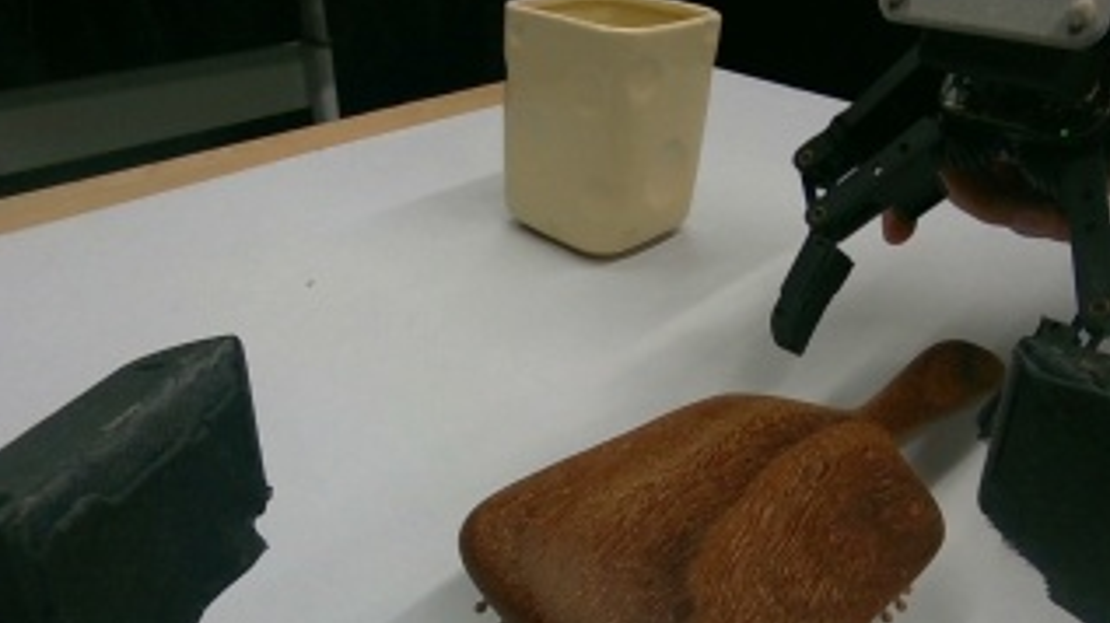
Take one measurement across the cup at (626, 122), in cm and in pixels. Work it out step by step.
Physical span ≈ 9.5 cm
Edges: (505, 122), (702, 122)
Span in pixels = 702 - 505 = 197 px
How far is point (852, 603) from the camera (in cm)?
17.2
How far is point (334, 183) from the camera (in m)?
0.447
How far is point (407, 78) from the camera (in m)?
2.407
